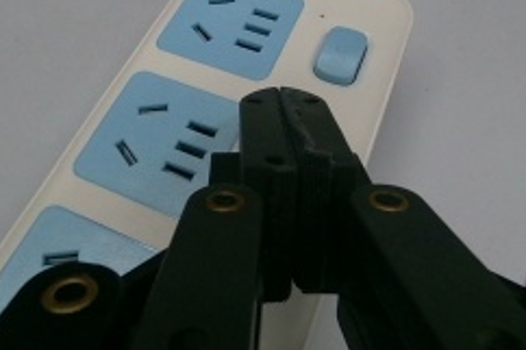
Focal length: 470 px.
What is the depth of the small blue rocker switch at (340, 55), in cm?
12.6
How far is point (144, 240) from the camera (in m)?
0.105
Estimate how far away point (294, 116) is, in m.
0.094
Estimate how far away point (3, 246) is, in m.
0.106
